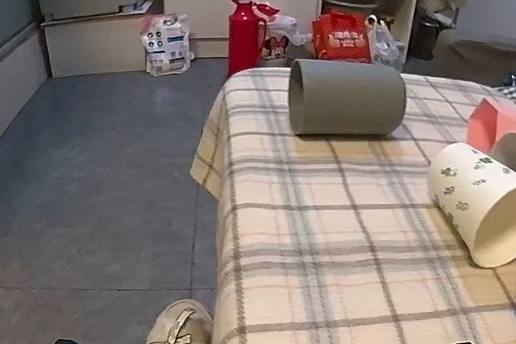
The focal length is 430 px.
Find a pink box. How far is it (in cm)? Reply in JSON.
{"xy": [496, 116], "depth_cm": 34.5}
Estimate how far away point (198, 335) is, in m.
0.647
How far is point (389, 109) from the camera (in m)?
0.372
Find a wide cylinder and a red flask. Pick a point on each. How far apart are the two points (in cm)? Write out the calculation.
Wide cylinder: at (334, 98), depth ≈ 35.9 cm
Red flask: at (245, 26), depth ≈ 149.2 cm
Gap across the image ≈ 64.9 cm
Depth gap = 149.2 − 35.9 = 113.3 cm
Straight-line distance = √(gap across the image² + depth gap²) = √(64.9² + 113.3²) = 130.6 cm
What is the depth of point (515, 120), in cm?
34.0
